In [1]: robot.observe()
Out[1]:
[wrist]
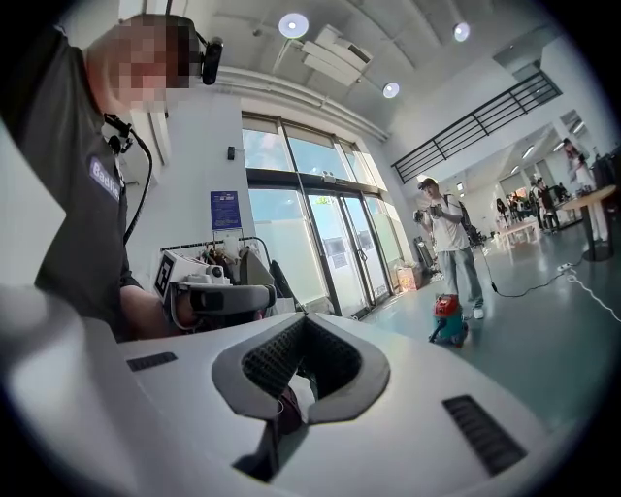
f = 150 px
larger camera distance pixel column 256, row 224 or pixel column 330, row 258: pixel column 330, row 258
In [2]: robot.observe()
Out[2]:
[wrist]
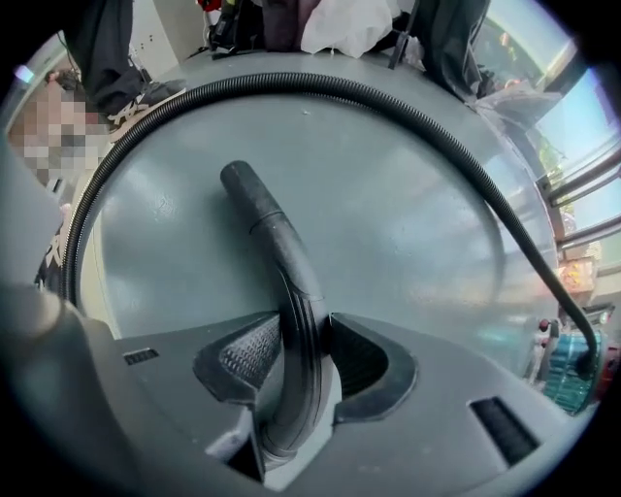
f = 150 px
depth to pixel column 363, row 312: 0.15 meters
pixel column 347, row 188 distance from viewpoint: 0.18 meters
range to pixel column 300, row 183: 0.17 meters
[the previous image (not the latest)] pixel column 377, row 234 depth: 3.17 meters
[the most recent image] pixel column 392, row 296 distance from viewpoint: 0.16 meters
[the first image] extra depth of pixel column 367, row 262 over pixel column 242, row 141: 0.99 meters
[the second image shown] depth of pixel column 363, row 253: 0.16 meters
